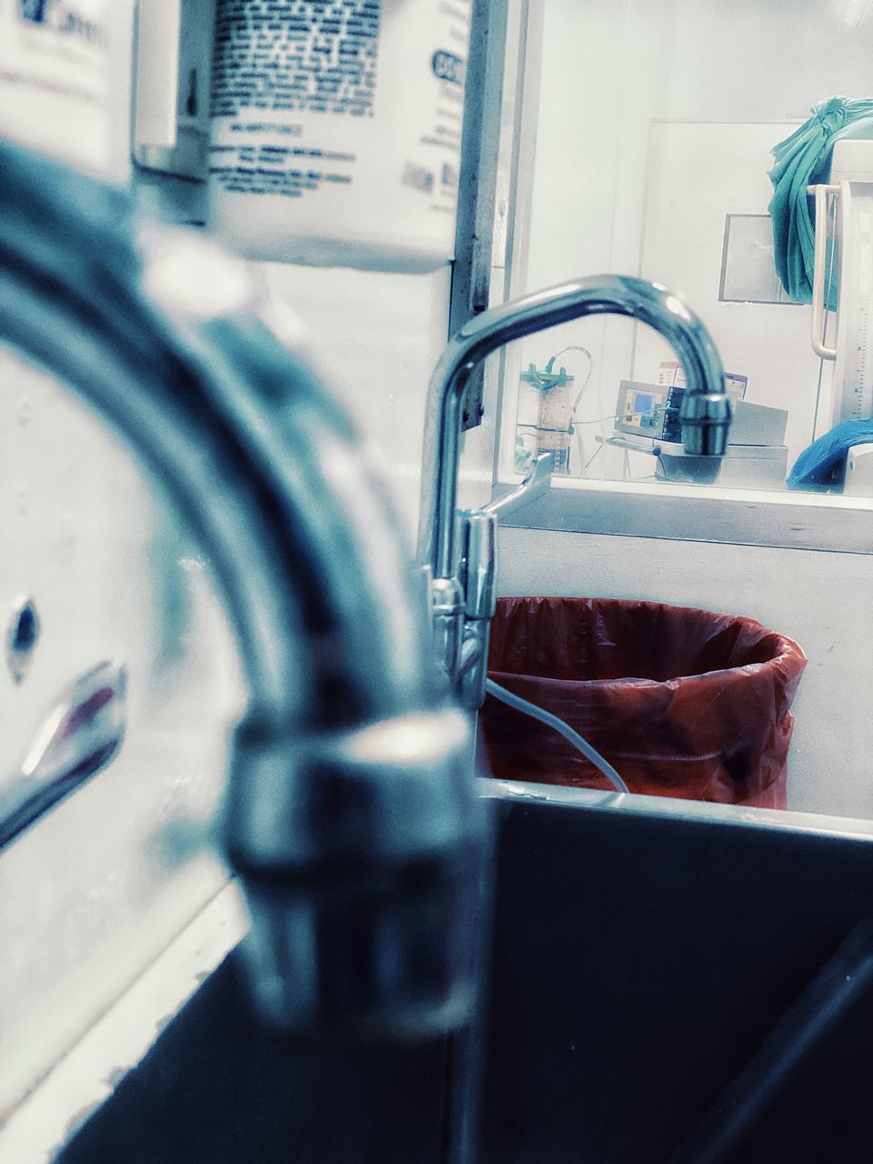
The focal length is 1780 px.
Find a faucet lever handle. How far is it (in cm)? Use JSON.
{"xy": [524, 490], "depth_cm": 151.0}
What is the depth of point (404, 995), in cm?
68.9
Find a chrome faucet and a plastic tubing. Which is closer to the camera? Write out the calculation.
Chrome faucet: pixel (474, 533), depth ≈ 126.3 cm
Plastic tubing: pixel (560, 728), depth ≈ 151.9 cm
Depths: 126.3 < 151.9
Closer to the camera: chrome faucet
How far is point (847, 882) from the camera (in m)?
1.31
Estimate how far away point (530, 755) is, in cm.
172.5
